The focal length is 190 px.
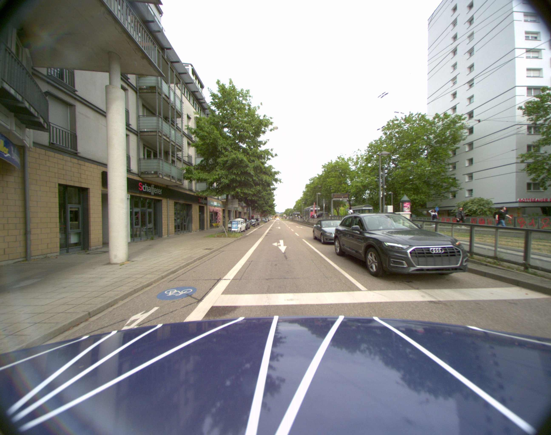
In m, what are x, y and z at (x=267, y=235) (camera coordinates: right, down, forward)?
(-0.90, 1.55, 18.53)

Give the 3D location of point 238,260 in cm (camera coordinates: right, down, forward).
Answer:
(-156, 167, 797)

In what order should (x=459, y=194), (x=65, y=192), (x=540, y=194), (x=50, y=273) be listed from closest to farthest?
(x=50, y=273)
(x=65, y=192)
(x=540, y=194)
(x=459, y=194)

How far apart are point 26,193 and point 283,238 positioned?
1398cm

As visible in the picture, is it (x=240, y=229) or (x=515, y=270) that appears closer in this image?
(x=515, y=270)

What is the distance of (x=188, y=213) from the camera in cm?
2021

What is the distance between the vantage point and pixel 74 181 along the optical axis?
28.0 ft

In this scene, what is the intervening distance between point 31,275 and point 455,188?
4874cm

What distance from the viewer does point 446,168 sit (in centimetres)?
3776

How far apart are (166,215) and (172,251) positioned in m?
7.14

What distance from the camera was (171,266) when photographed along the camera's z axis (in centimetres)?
664

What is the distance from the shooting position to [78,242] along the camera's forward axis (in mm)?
9108

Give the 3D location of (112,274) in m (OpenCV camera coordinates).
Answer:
(-4.83, 1.62, 5.70)

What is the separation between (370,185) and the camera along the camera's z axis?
40.0 metres

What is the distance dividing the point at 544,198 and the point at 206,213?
47.9m

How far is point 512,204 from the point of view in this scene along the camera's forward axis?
93.3 ft

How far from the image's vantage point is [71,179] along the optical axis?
8436 millimetres

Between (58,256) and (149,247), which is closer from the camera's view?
(58,256)

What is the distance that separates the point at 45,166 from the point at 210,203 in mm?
18005

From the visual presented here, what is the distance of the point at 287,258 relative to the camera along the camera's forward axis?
863cm

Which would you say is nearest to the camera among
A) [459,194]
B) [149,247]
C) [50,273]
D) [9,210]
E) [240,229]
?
[50,273]

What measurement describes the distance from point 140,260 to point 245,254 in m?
4.19

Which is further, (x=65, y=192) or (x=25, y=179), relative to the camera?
(x=65, y=192)
